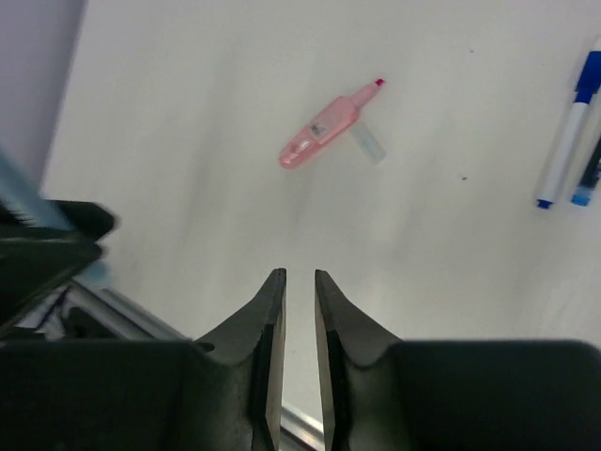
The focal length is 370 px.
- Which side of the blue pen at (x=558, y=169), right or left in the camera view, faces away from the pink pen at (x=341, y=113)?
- right
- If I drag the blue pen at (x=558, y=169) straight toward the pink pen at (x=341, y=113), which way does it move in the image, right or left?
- left
